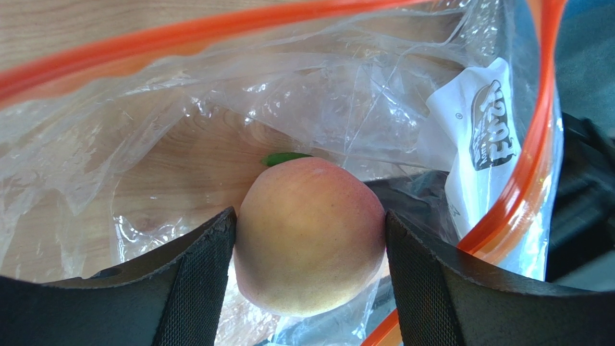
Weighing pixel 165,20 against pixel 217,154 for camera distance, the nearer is pixel 165,20.
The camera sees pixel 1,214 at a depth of 106mm.
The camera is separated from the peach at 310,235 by 130mm.
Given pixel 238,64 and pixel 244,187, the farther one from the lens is pixel 244,187.
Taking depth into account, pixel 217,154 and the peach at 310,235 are 60mm apart.
